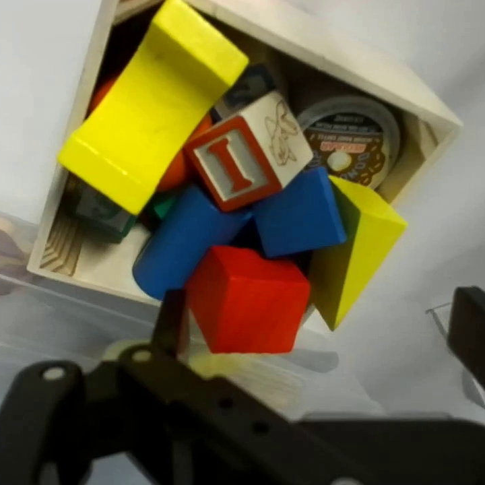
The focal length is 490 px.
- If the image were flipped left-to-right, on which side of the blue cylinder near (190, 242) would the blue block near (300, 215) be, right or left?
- Left
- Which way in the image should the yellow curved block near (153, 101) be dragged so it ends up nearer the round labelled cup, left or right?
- Right
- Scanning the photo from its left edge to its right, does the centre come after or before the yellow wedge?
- Before
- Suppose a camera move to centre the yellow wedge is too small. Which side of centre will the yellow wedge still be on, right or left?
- Right
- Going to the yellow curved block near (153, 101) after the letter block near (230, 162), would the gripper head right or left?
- Left
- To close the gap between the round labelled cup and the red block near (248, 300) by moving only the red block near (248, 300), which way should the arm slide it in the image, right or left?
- Right
